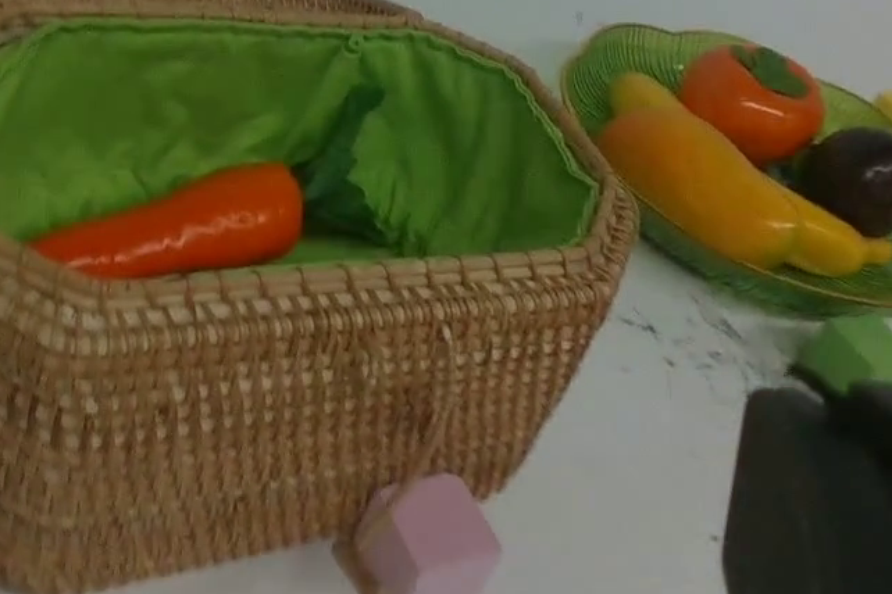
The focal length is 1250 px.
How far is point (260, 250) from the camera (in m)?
0.512
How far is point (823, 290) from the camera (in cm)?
64.1
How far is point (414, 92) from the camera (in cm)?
55.6
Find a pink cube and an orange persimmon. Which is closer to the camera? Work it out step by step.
Pink cube: pixel (430, 555), depth: about 43.7 cm
Orange persimmon: pixel (750, 90), depth: about 72.9 cm
Comparison: 43.7 < 72.9
Closer: pink cube
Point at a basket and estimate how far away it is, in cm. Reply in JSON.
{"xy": [139, 430], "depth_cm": 38.6}
